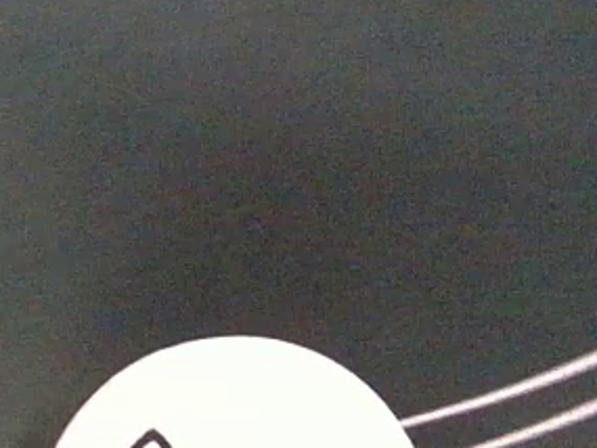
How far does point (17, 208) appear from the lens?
0.092 m

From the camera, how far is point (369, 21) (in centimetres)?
9.7

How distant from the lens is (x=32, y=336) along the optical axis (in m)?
0.093

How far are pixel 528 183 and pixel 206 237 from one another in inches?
1.54

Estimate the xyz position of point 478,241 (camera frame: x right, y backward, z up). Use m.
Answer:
(0.021, -0.101, -0.002)

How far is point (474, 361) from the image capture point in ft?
0.333

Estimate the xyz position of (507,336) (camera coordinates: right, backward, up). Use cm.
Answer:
(2.5, -10.2, -1.4)

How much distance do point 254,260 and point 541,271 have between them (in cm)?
3.5

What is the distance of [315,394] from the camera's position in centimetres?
9.3

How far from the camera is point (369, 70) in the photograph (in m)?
0.097

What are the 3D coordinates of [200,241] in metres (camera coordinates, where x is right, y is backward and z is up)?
(-0.012, -0.096, -0.002)

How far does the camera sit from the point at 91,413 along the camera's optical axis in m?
0.090

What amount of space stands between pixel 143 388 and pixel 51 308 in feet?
0.048

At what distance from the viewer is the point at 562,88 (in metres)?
0.101

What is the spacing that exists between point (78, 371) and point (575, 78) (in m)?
0.069

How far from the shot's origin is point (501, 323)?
10.2 centimetres

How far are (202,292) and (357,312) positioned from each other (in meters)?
0.019

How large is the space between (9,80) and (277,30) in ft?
0.103
